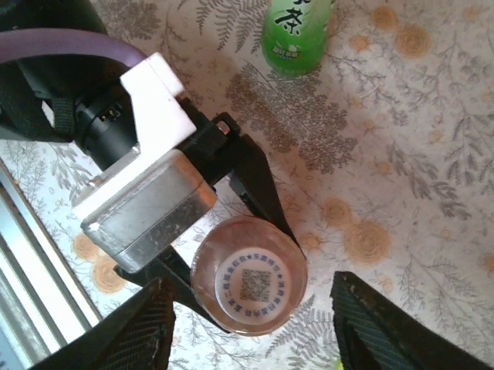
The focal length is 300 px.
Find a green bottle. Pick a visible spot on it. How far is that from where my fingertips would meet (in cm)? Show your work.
Where the fingertips would meet: at (254, 288), depth ≈ 9.6 cm
Green bottle: at (296, 23), depth ≈ 24.0 cm
Forward = object depth - fingertip depth = 24.0 - 9.6 = 14.4 cm
Right of the fingertips ≈ 3.6 cm
Down from the fingertips ≈ -16.4 cm
Distance = √(forward² + right² + down²) = √(14.4² + 3.6² + (-16.4)²) = 22.1 cm
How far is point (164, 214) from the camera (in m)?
0.100
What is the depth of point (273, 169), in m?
0.313
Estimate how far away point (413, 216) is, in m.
0.298
